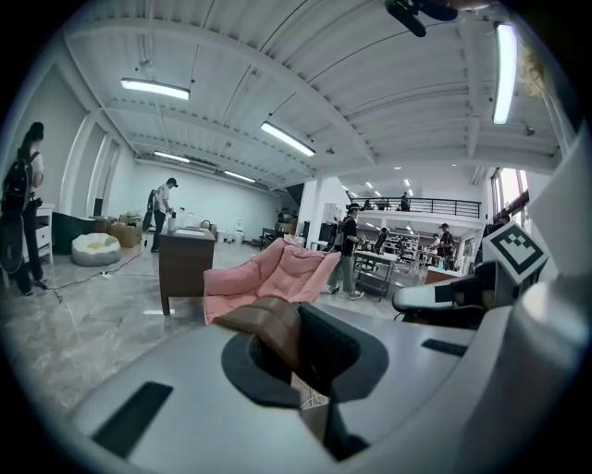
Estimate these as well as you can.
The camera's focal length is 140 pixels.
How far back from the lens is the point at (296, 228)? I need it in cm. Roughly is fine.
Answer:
roughly 461 cm
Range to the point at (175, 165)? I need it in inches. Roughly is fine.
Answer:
roughly 139 in
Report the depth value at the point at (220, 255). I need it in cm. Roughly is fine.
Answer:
roughly 337 cm
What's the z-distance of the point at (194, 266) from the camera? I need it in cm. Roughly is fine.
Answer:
roughly 104 cm
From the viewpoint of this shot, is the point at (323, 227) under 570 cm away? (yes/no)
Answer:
yes
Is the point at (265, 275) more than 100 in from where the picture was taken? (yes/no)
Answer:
no
